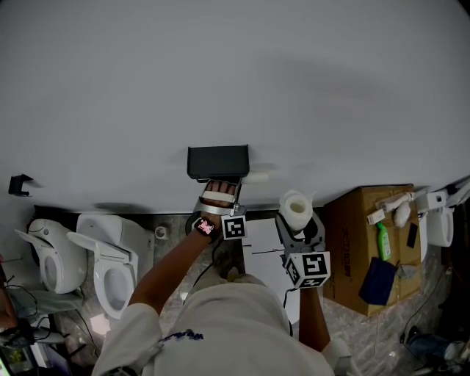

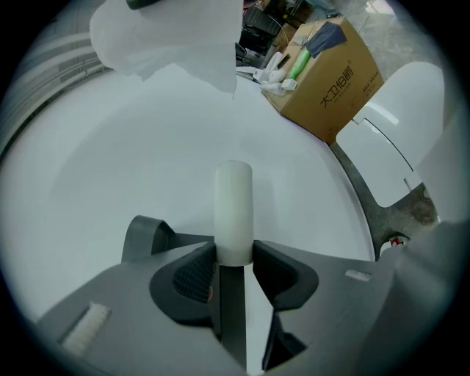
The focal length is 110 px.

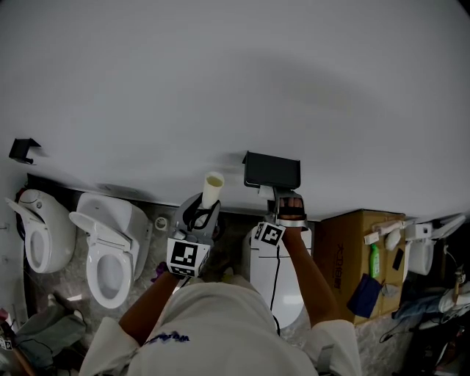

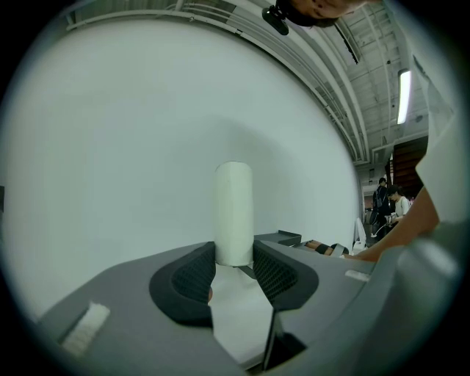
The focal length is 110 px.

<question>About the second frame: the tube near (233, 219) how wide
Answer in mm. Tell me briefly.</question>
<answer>36 millimeters or so.</answer>
